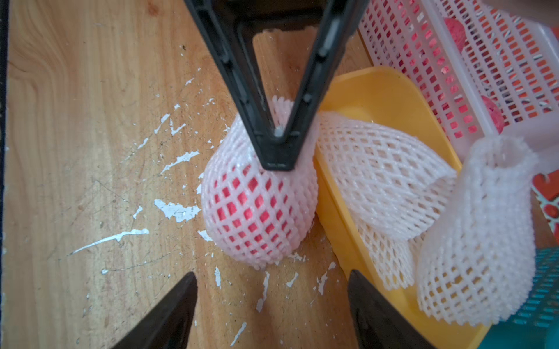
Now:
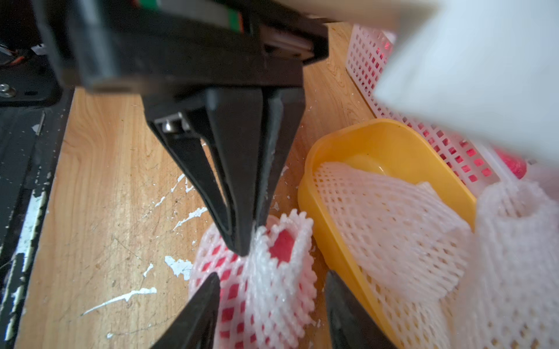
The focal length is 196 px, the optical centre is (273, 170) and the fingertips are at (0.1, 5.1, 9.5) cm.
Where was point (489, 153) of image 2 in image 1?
[480, 109]
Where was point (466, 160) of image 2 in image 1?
[456, 117]
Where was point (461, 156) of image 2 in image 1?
[452, 112]
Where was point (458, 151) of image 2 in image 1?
[451, 107]
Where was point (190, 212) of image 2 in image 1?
[178, 156]
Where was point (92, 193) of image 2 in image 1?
[60, 129]
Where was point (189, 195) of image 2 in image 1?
[175, 138]
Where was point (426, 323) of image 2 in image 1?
[396, 257]
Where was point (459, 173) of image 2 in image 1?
[447, 129]
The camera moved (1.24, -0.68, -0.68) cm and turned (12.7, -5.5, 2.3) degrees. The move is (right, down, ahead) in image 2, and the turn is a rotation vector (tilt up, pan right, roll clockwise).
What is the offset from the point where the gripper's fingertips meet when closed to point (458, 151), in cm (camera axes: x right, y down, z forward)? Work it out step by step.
Match in image 1: (451, 107)
Lens distortion: small
Without the rotation = (451, 107) rotated by (-12.7, 5.5, -2.3) degrees = (476, 141)
Disparity in x = 476 - 458 = 18 px
Pixels from centre = 476 - 273 = 203 px
Depth = (focal length × move right - pixels from centre × move ahead) / disparity = (196 × 1.24 - 203 × (-0.68)) / 18 = (243.04 - (-138.04)) / 18 = 381.08 / 18 = 21.2 cm
Right of the camera ≈ 20.1 cm
Down from the camera ≈ -1.9 cm
From the fingertips = (right, down, depth) - fingertips = (20.1, -1.9, 21.2) - (0.1, 5.1, 9.5) = (20.0, -7.0, 11.7) cm
Is that point where the fingertips would close? no
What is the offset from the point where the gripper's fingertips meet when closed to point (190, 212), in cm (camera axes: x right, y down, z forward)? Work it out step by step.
Match in image 1: (178, 156)
Lens distortion: small
Without the rotation = (178, 156) rotated by (-12.7, 5.5, -2.3) degrees = (200, 203)
Disparity in x = 200 - 190 = 10 px
Pixels from centre = 200 - 273 = -73 px
Depth = (focal length × move right - pixels from centre × move ahead) / disparity = (196 × 1.24 - (-73) × (-0.68)) / 10 = (243.04 - 49.64) / 10 = 193.4 / 10 = 19.3 cm
Right of the camera ≈ -8.2 cm
Down from the camera ≈ 3.9 cm
From the fingertips = (right, down, depth) - fingertips = (-8.2, 3.9, 19.3) - (0.1, 5.1, 9.5) = (-8.3, -1.2, 9.8) cm
Is that point where the fingertips would close? no
